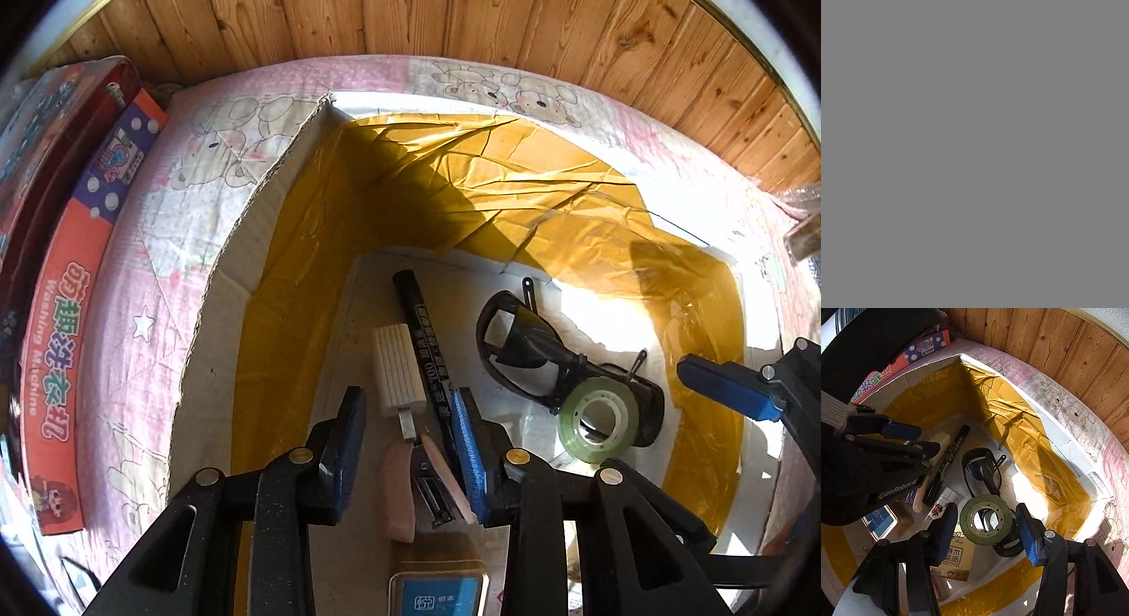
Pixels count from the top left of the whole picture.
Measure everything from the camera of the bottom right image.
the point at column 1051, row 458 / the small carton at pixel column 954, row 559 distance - 16 cm
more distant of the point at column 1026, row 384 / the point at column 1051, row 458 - the point at column 1026, row 384
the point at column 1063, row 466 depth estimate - 13 cm
